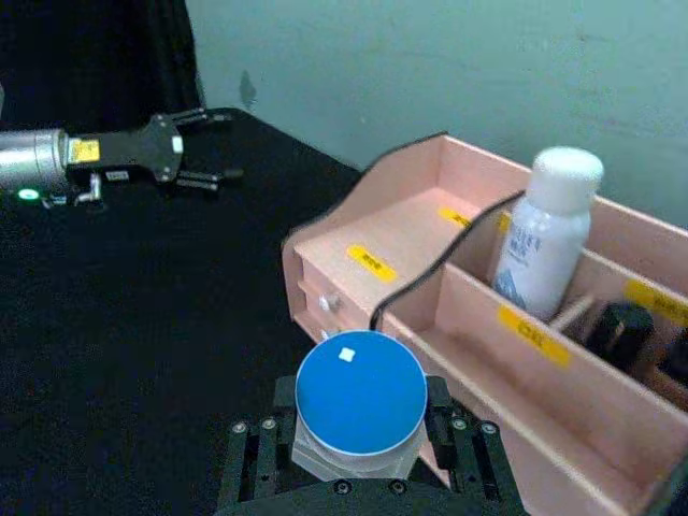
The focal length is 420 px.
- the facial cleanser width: 0.044 m
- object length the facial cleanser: 0.100 m
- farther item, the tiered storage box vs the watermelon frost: the tiered storage box
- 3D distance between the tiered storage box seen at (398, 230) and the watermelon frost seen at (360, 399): 0.239 m
